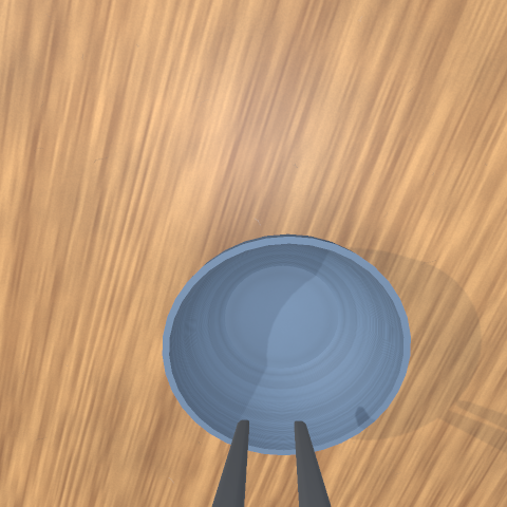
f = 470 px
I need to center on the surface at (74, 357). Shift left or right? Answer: From what I can see, left.
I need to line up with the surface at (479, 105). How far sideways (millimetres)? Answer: Maybe 90 mm right.
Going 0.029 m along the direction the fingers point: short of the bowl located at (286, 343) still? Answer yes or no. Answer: yes
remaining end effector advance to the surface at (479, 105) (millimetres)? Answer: Something like 75 mm.
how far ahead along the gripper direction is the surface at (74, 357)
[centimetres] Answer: Around 6.8 cm to go.
